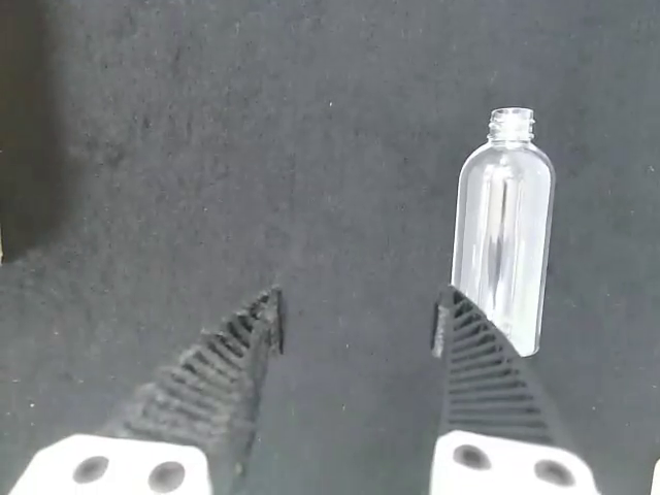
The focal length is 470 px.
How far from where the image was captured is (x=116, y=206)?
0.733 feet

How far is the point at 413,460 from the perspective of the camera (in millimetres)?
255

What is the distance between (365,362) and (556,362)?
10.4 centimetres

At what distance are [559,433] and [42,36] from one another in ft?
0.808

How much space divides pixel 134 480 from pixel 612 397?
27.0cm

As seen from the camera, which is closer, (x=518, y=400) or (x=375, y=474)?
(x=518, y=400)

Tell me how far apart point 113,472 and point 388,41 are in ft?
0.690

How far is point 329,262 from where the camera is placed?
0.776 ft

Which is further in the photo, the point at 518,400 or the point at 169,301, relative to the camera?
the point at 169,301

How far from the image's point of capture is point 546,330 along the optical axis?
0.822 feet

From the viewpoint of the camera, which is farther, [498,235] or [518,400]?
[498,235]

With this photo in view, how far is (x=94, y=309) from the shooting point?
229 mm

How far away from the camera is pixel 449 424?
86 millimetres

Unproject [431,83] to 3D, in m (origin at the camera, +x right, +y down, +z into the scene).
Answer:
(0.053, -0.077, 0.228)

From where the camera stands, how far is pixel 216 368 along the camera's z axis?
0.327ft

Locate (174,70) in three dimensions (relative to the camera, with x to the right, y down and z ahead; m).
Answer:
(-0.069, -0.079, 0.218)

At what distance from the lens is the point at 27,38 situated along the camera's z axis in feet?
0.691

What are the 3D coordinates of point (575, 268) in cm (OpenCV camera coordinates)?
(13.3, 1.4, 24.7)

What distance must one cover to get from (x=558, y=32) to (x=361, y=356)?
18.9 cm

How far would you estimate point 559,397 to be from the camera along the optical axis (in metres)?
0.257
